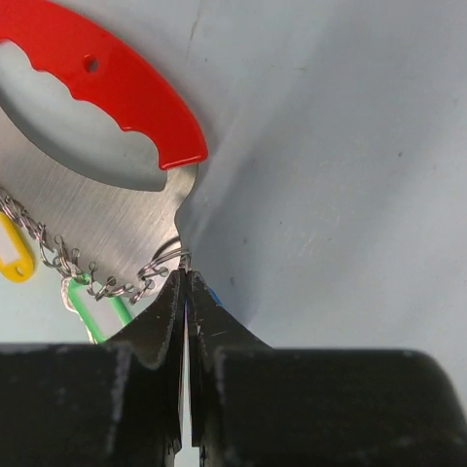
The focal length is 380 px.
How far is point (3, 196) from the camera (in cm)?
17.8
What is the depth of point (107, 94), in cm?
15.7
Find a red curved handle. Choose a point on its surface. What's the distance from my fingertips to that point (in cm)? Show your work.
Where the fingertips would meet: at (186, 279), depth ≈ 14.9 cm
Red curved handle: at (101, 70), depth ≈ 15.5 cm
Forward = object depth - fingertip depth = 15.5 - 14.9 = 0.6 cm
Right of the fingertips ≈ -3.5 cm
Down from the fingertips ≈ -8.4 cm
Total distance = sqrt(forward^2 + right^2 + down^2) = sqrt(0.6^2 + (-3.5)^2 + (-8.4)^2) = 9.1 cm
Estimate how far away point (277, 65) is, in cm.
15.1
